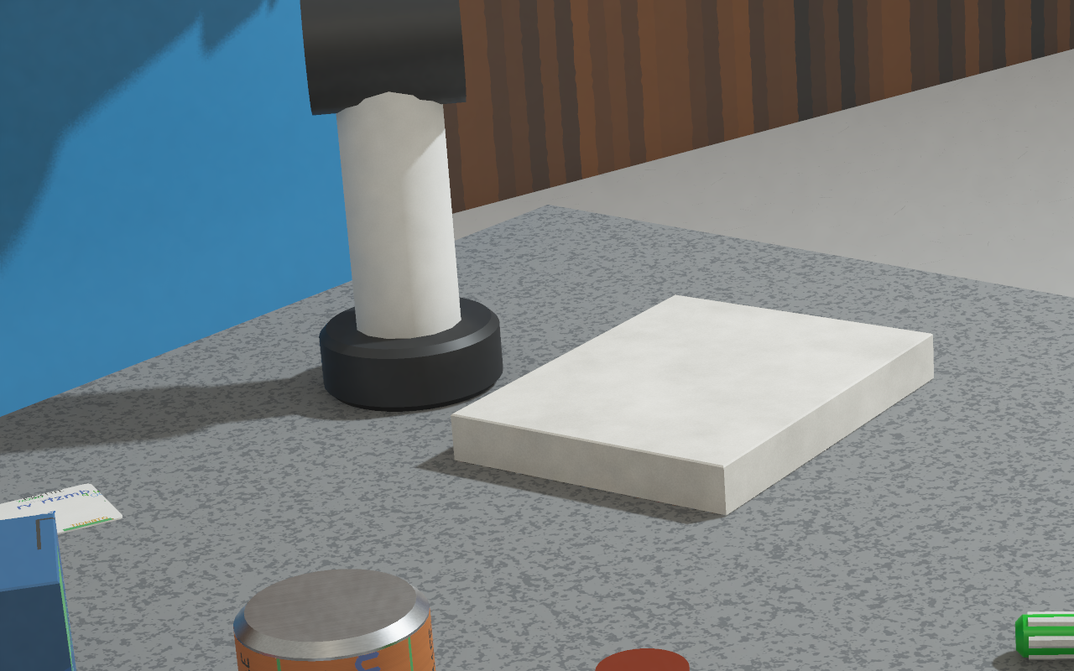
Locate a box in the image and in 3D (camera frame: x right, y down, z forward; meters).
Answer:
(694, 402), at (0.078, 0.033, 1.349)

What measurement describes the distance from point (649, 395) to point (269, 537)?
0.207 meters

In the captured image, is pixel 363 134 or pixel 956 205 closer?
pixel 363 134

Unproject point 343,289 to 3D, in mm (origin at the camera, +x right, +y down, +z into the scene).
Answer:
(-117, -28, 1647)

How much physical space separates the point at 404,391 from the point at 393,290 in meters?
0.053

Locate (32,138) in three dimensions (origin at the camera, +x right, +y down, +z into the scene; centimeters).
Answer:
(-29.5, -11.5, 159.9)

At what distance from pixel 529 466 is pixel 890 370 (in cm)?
19.6

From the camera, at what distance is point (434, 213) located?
1.430m

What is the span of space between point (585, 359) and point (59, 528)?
0.941 feet

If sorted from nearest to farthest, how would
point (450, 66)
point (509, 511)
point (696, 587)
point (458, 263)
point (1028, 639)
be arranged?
point (1028, 639), point (696, 587), point (509, 511), point (450, 66), point (458, 263)

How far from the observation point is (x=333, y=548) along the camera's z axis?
1.272m

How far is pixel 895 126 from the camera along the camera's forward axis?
15.280 ft

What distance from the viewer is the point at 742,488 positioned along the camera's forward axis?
4.208 feet

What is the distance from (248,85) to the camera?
1.721 metres

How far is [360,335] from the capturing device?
4.765ft

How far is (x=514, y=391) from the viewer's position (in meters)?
1.382

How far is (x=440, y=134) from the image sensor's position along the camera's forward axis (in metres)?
1.427

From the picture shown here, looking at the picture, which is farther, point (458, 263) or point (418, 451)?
point (458, 263)
